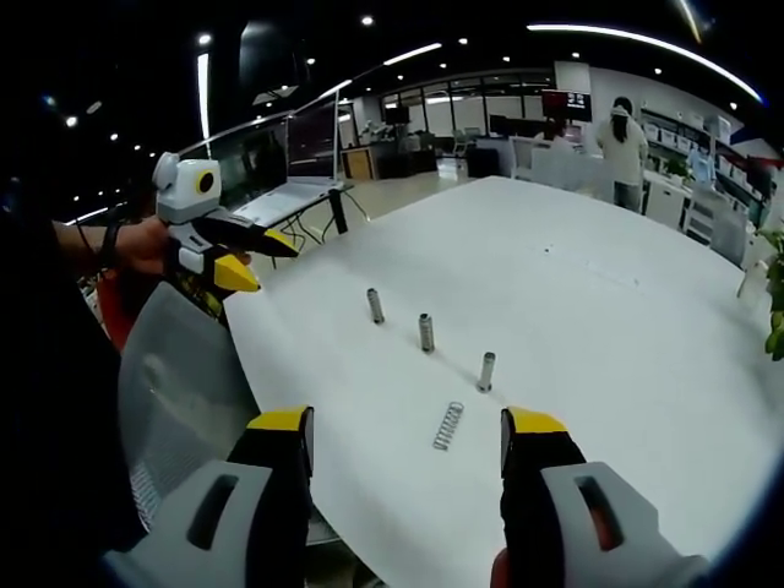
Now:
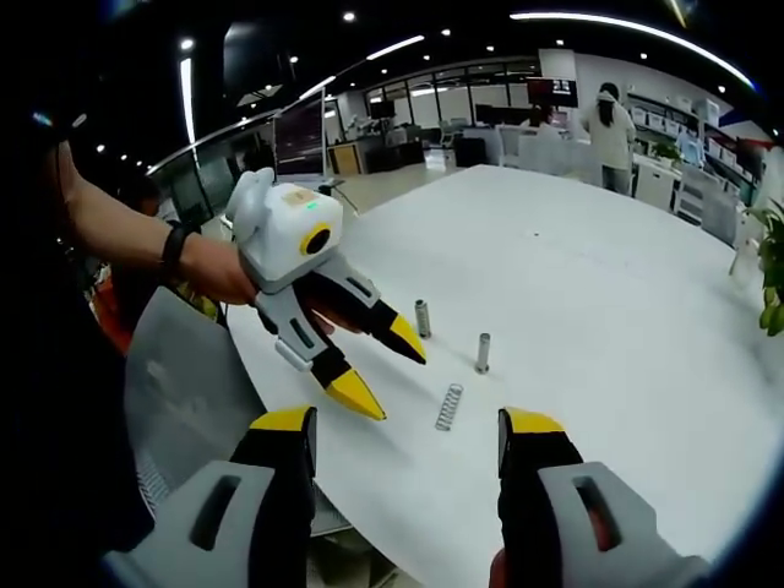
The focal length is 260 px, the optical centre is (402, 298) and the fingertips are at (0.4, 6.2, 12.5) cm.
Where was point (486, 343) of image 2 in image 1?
[491, 363]
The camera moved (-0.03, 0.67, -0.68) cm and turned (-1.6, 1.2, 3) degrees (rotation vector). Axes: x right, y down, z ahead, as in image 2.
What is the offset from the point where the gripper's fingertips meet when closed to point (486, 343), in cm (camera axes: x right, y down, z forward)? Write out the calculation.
In image 1: (491, 363)
Lens distortion: small
Without the rotation = (491, 363) rotated by (1.6, -1.2, -3) degrees = (487, 350)
Disparity in y = 350 - 343 = 7 px, too small to triangulate
Depth ≈ 25.3 cm
Right of the camera ≈ 8.7 cm
Down from the camera ≈ 4.6 cm
Offset = (right, down, depth) - fingertips = (8.7, 4.6, 25.3) - (0.4, 6.2, 12.5) = (8.3, -1.6, 12.8) cm
Is that point where the fingertips would close? no
